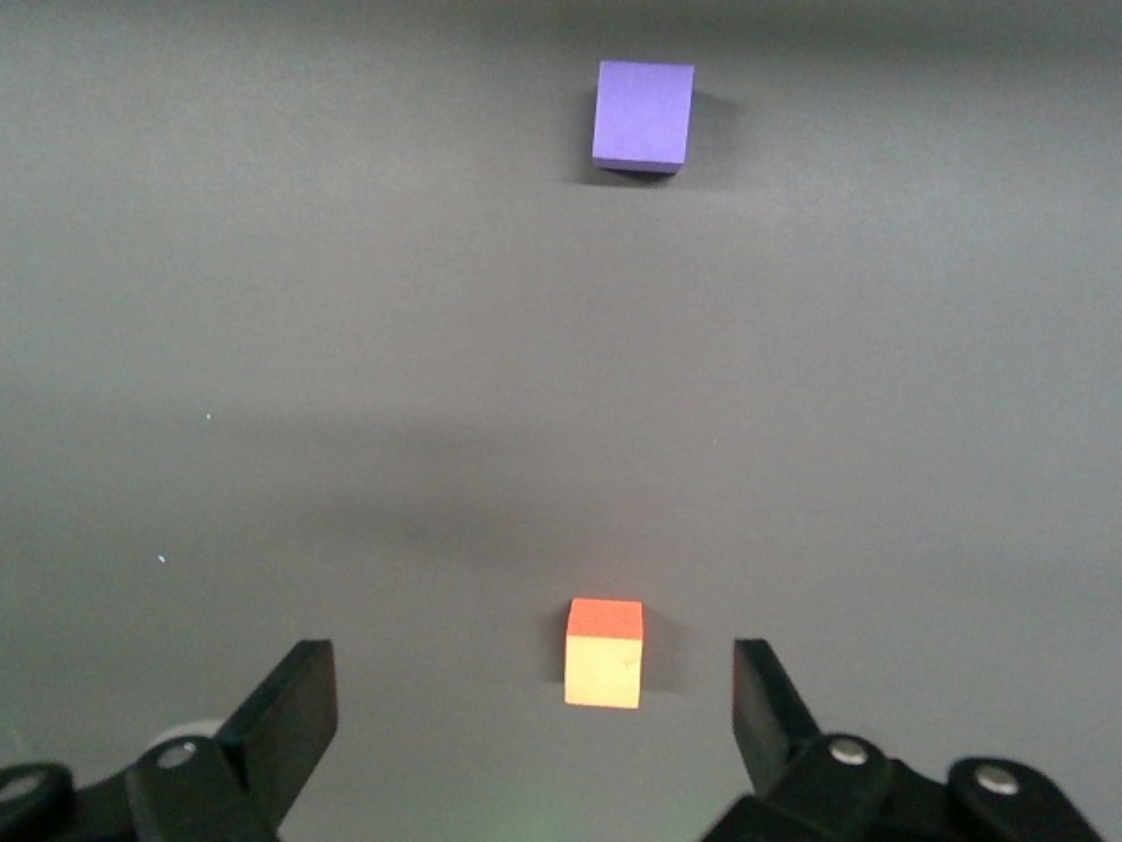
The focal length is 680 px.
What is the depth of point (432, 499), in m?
0.580
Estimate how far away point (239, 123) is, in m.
0.522
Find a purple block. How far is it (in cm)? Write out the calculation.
Pixel: (640, 132)
Opposite edges: (597, 112), (688, 120)
Span in pixels = √((688 - 597)² + (120 - 112)²) = 91 px
Actual span ≈ 5.9 cm
Distance from the camera = focal length × actual span / span in pixels = 680 × 5.9 / 91 = 44.1 cm
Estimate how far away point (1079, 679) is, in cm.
56.3
